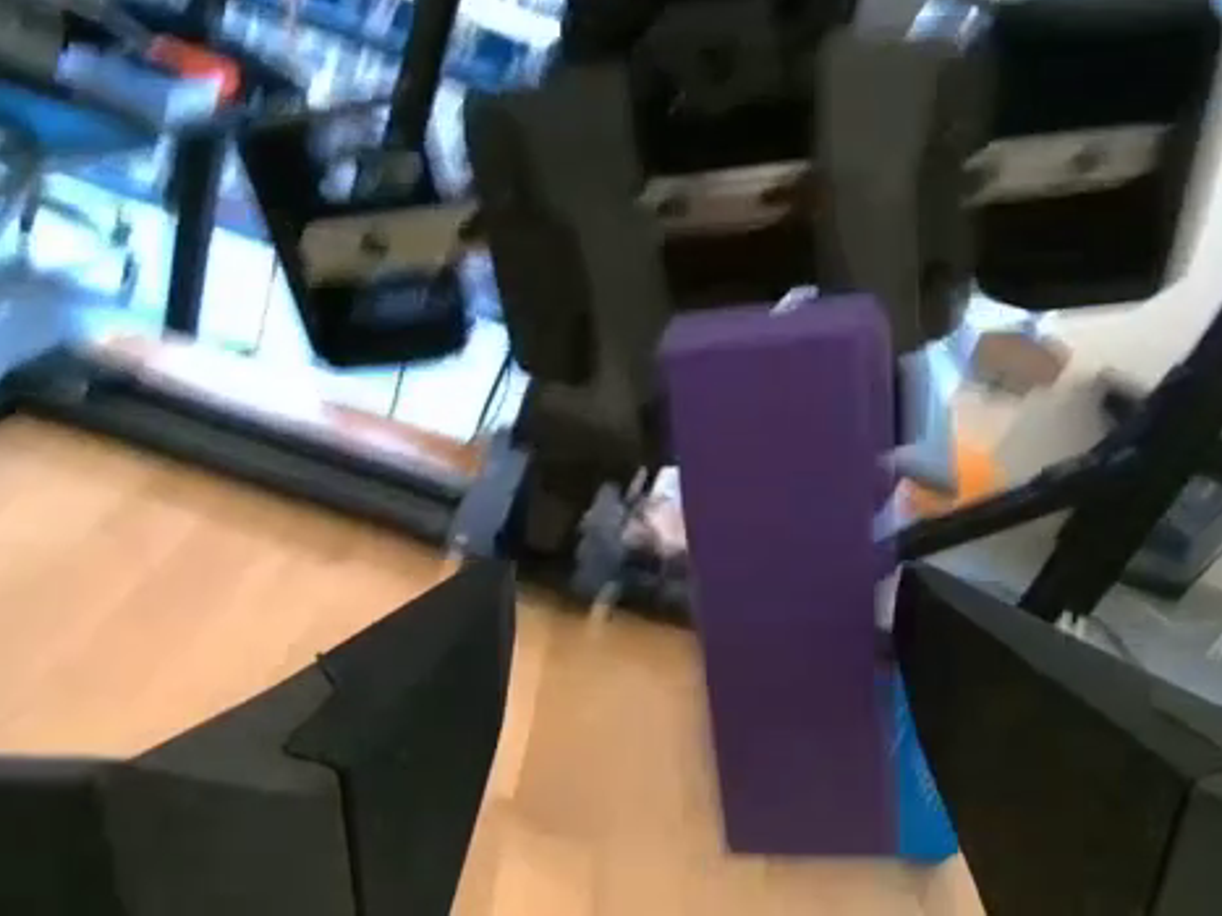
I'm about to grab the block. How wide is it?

24 millimeters

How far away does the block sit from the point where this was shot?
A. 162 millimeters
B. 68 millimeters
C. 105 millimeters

C.

